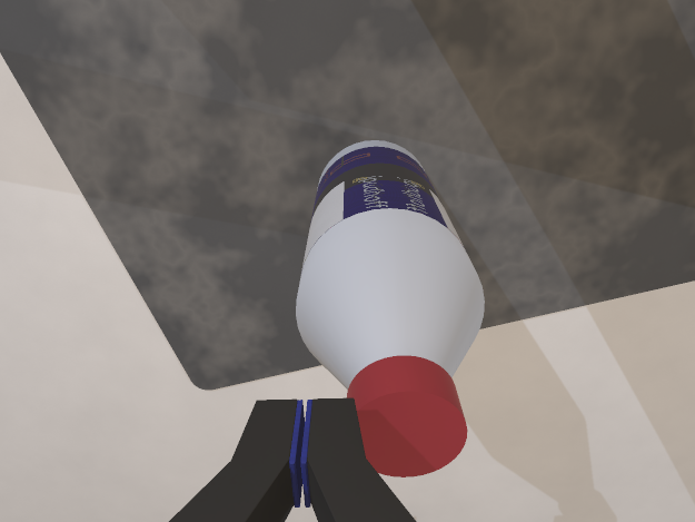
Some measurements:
[request] How far is the bottle located at (x=390, y=305) from me, looking through this camera?
A) 4.4 cm B) 13.2 cm C) 6.3 cm D) 9.1 cm
[reply] B)
[request] Would pixel (x=418, y=242) be more than 21 cm from the camera in this shot?
A) No B) Yes
[reply] A)
[request] Would you say pixel (x=46, y=363) or pixel (x=138, y=59) is farther from the camera?
A) pixel (x=46, y=363) B) pixel (x=138, y=59)
[reply] A)
[request] Please compare pixel (x=527, y=456) and pixel (x=264, y=222) and say which is nearer to the camera.
A) pixel (x=264, y=222) B) pixel (x=527, y=456)
[reply] A)
[request] By what amount is pixel (x=119, y=333) deeper than pixel (x=191, y=185)?
A) 40.0 cm B) 5.1 cm C) 10.1 cm D) 20.1 cm
[reply] B)
[request] Measure the bottle located at (x=390, y=305) to pixel (x=119, y=333), straight line.
A) 16.1 cm B) 65.0 cm C) 40.8 cm D) 25.6 cm
[reply] D)
[request] What's the as-the-crow-flies distance from pixel (x=527, y=456) to pixel (x=418, y=242)?
A) 14.5 cm B) 6.8 cm C) 65.9 cm D) 30.9 cm
[reply] D)
